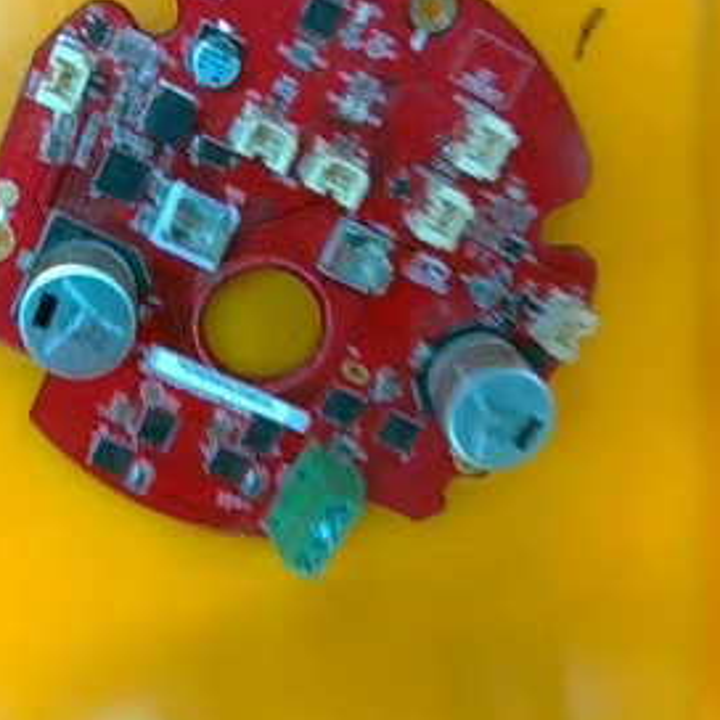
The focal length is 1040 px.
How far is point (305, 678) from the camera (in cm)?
19.5
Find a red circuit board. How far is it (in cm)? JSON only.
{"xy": [393, 99], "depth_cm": 14.4}
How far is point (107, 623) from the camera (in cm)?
18.6
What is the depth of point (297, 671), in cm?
19.4
